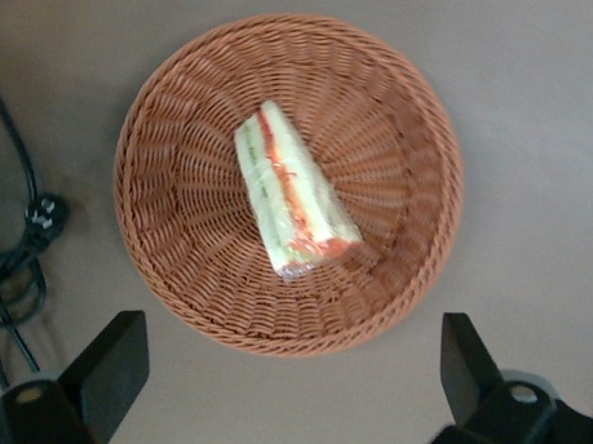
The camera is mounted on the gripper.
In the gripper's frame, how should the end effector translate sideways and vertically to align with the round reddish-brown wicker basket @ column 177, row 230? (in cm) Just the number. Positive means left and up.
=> [13.3, -6.4]
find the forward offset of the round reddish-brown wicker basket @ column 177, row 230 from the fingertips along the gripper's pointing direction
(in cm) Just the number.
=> 29.6
